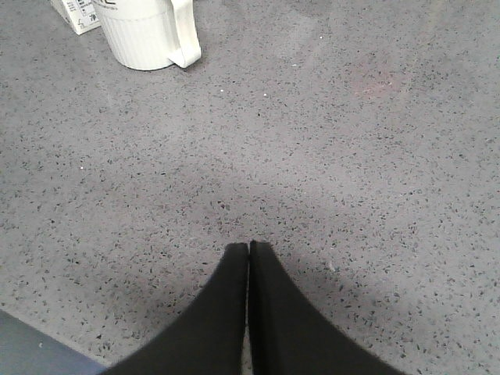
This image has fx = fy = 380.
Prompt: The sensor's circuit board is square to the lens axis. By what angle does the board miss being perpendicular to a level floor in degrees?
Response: 57°

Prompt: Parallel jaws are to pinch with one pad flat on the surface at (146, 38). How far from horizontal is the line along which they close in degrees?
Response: 2°

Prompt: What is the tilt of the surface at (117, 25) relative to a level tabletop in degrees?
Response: 88°

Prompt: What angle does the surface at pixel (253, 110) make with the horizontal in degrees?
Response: 0°

